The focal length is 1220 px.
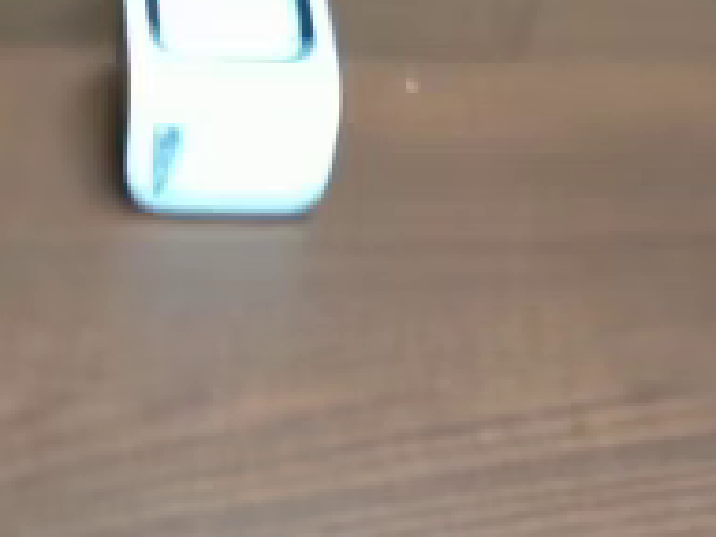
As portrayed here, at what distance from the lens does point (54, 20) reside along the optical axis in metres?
0.63

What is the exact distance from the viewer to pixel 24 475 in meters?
0.40

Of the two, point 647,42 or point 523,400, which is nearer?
point 523,400

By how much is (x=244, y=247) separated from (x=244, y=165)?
0.114 feet

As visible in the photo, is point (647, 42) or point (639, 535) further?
point (647, 42)

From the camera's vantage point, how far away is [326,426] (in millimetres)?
447

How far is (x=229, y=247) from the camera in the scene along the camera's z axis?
517mm

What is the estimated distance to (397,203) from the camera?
1.856 ft

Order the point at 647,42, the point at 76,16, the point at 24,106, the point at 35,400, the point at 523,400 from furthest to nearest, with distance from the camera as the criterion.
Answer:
the point at 647,42, the point at 76,16, the point at 24,106, the point at 523,400, the point at 35,400

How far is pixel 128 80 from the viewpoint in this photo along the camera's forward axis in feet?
1.65

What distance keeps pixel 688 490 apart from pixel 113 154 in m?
0.28

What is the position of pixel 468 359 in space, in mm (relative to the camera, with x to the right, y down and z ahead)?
(40, 36, 493)

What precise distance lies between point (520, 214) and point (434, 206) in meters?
0.04

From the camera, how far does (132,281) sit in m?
0.49

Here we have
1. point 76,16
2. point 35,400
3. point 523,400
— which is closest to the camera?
point 35,400

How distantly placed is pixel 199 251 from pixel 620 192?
214mm

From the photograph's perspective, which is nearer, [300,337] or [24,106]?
[300,337]

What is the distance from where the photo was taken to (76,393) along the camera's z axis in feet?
1.42

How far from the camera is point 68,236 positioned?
49.9 centimetres

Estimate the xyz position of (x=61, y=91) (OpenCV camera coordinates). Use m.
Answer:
(-0.146, -0.088, 0.585)

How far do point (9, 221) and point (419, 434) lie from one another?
0.19 metres

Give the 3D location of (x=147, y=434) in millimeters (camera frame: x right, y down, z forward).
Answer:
(-75, 59, 425)

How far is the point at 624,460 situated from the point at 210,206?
19.3 cm
